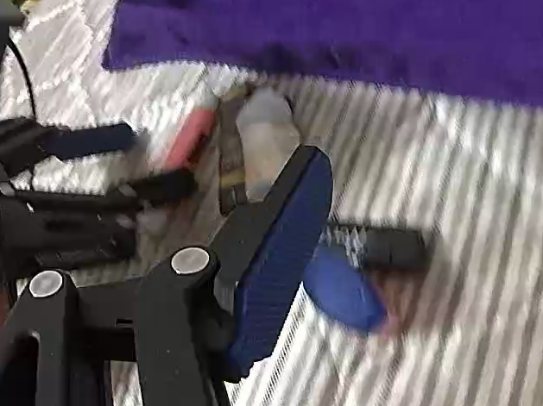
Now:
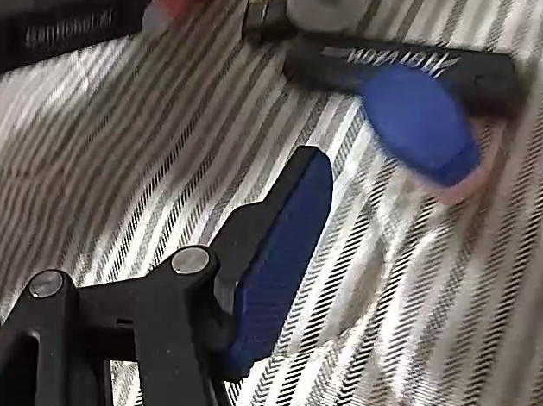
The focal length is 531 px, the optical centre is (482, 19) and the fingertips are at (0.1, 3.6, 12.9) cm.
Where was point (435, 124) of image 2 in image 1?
[358, 293]
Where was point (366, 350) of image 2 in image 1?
out of view
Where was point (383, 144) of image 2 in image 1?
[321, 308]
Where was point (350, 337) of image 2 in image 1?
out of view
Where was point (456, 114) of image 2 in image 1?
[373, 284]
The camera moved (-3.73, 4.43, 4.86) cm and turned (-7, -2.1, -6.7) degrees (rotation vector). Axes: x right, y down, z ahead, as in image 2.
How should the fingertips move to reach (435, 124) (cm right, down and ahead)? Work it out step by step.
In image 1: (358, 293)
Lens distortion: too large to triangulate
Estimated depth ≈ 12.6 cm
Right of the camera = (x − centre x) × depth / focal length = (435 − 482) × 12.6 / 531 = -1.1 cm
Down from the camera = (y − centre y) × depth / focal length = (124 − 19) × 12.6 / 531 = 2.5 cm
Offset = (right, down, depth) − fingertips = (-1.1, 2.5, 12.6) − (0.1, 3.6, 12.9) = (-1.2, -1.1, -0.3) cm
Would the fingertips close on that exact spot? maybe
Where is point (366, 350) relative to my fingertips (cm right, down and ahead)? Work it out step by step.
In image 1: out of view, so can't triangulate
Estimated depth ≈ 12.1 cm
Right of the camera ≈ -3.1 cm
Down from the camera ≈ 9.0 cm
Offset = (right, down, depth) − fingertips = (-3.1, 9.0, 12.1) − (0.1, 3.6, 12.9) = (-3.2, 5.4, -0.8) cm
Would the fingertips close on that exact spot? no
